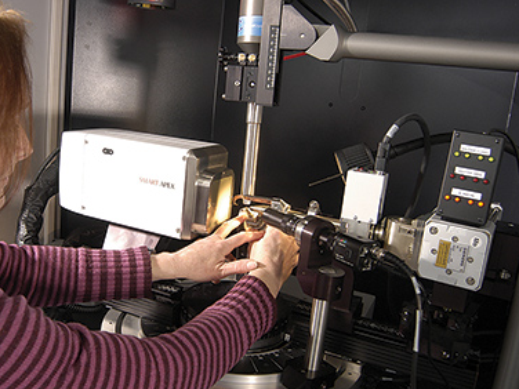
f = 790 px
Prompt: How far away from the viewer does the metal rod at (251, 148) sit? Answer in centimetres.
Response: The depth is 128.5 centimetres.

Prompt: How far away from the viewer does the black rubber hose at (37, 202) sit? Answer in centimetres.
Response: The depth is 165.1 centimetres.

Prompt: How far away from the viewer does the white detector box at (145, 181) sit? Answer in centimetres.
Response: The depth is 129.9 centimetres.

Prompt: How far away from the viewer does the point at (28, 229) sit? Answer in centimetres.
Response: The depth is 164.5 centimetres.

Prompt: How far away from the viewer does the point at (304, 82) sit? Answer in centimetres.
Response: The depth is 171.2 centimetres.

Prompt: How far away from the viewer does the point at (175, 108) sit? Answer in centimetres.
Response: The depth is 189.8 centimetres.

